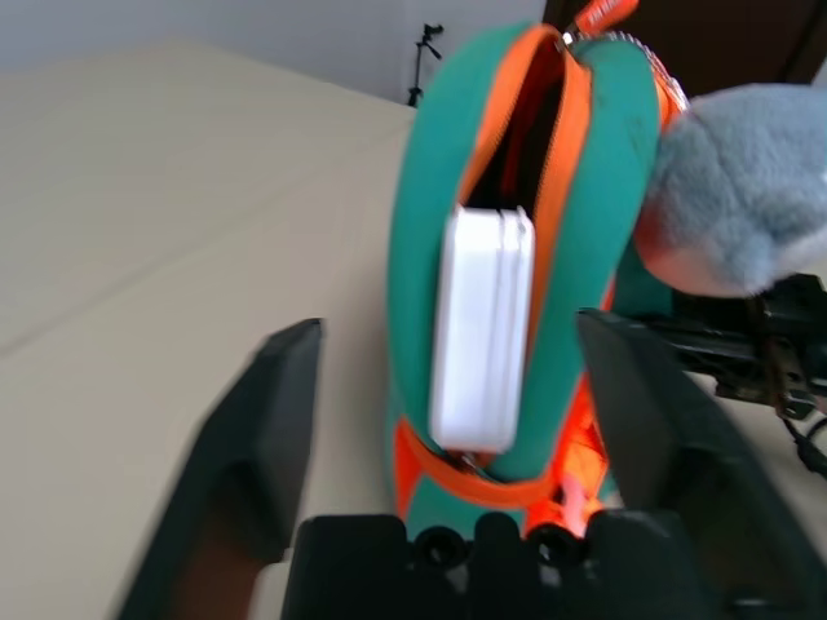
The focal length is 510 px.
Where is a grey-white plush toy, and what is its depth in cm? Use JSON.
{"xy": [733, 216], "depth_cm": 16.5}
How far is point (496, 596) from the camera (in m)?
0.061
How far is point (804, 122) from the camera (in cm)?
16.4
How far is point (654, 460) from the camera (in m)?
0.088
